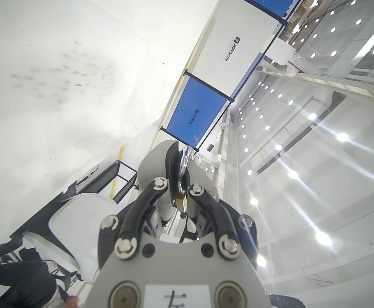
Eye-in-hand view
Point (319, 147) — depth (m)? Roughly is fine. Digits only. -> 6.40
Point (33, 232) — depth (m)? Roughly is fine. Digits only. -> 0.42
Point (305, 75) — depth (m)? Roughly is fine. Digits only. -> 6.93
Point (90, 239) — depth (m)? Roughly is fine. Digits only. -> 0.40
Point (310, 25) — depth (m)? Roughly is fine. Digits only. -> 7.06
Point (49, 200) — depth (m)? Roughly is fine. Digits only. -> 0.28
